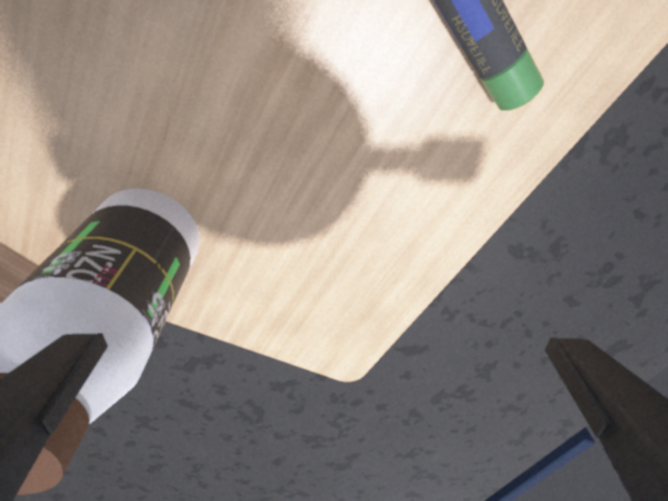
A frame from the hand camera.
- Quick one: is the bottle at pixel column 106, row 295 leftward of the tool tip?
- yes
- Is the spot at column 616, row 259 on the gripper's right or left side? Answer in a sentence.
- I'm going with right.
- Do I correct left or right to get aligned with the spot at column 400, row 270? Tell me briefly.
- Going by the photo, right.
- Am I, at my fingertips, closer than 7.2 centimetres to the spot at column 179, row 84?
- no
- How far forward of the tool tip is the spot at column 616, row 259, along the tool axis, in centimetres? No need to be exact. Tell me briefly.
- 9 centimetres or so.
